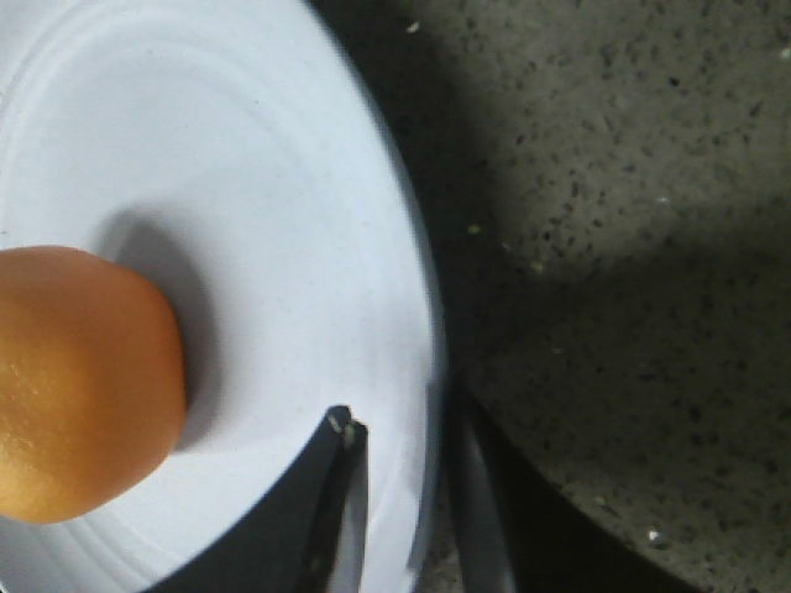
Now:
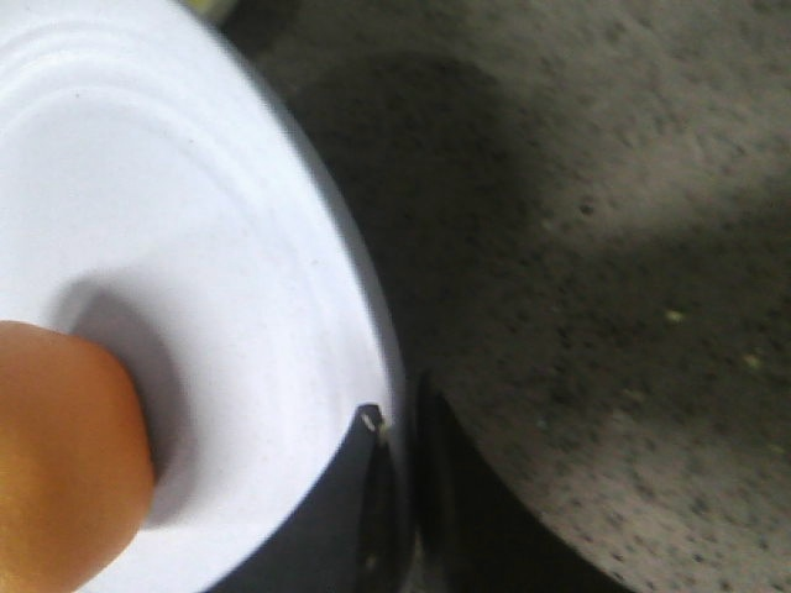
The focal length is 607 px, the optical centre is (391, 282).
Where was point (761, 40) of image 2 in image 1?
out of view
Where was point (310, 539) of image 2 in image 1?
on the gripper
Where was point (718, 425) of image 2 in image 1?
[504, 329]
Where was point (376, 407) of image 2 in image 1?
on the gripper
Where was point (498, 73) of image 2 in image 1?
out of view
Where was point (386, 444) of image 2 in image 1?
on the gripper
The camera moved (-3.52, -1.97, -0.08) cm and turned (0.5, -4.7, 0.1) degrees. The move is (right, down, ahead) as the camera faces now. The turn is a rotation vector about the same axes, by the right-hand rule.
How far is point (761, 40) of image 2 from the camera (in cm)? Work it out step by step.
Match in image 1: out of view, so can't triangulate
Depth by eye ≈ 12.3 cm
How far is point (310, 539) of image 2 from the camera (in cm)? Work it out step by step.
Match in image 1: it moves with the camera, so can't triangulate
Depth by eye ≈ 7.1 cm
